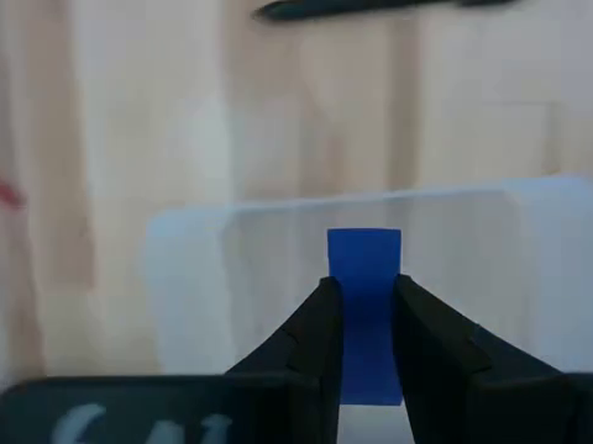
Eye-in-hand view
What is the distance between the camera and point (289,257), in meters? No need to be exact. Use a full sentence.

Point (289,257) sits 0.22 m from the camera.

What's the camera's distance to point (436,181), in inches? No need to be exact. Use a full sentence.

Measured from the camera, point (436,181) is 8 in away.

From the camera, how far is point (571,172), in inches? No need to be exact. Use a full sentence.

The depth of point (571,172) is 7 in.

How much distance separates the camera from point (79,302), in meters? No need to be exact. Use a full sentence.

The distance between the lens and point (79,302) is 0.25 m.

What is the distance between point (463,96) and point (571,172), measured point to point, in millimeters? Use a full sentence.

The straight-line distance between point (463,96) and point (571,172) is 62 mm.

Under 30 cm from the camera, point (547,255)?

Yes.

